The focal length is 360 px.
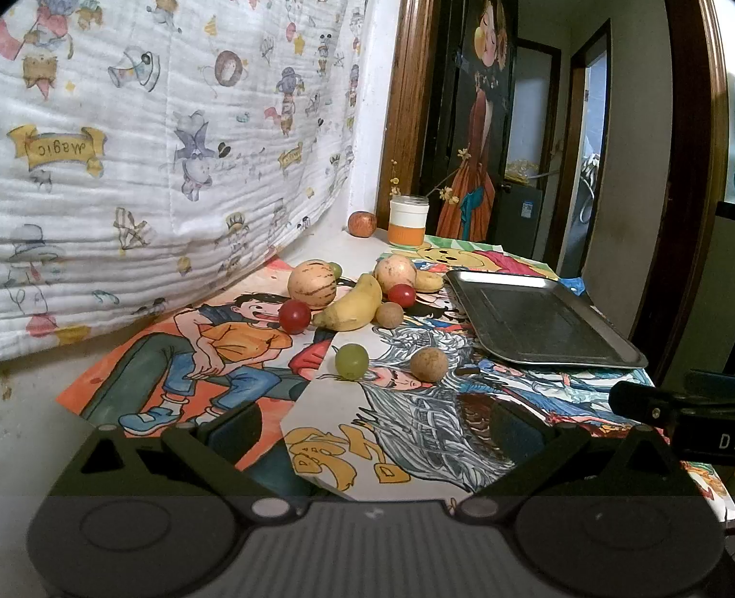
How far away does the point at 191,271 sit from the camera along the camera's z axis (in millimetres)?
280

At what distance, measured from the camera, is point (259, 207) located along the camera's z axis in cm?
37.4

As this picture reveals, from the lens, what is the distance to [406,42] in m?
0.692

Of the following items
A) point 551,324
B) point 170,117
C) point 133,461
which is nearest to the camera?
point 133,461

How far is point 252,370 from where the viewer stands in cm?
25.5

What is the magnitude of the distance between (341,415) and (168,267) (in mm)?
177

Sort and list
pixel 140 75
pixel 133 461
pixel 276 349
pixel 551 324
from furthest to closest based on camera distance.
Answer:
pixel 551 324 → pixel 276 349 → pixel 140 75 → pixel 133 461

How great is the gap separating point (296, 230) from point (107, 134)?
1.151 feet

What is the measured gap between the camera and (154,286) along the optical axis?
0.242m

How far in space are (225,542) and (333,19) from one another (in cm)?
57.6

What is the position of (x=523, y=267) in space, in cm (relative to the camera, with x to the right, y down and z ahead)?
(33.8, -7.0, 72.0)

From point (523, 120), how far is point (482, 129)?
4.640 ft

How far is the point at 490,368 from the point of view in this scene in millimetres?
296

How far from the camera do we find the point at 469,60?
1.007 meters

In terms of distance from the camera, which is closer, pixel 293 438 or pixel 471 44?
pixel 293 438

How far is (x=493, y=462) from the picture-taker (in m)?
0.175

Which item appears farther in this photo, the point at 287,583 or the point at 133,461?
the point at 133,461

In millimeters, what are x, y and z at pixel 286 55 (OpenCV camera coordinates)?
(-93, -281, 333)

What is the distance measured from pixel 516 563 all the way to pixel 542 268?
32.58 inches

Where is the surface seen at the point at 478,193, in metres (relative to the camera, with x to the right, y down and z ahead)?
(0.463, -0.444, 1.397)

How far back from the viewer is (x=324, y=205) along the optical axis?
59.2 cm

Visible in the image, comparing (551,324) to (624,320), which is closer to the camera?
(551,324)

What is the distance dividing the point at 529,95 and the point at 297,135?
2.593 metres
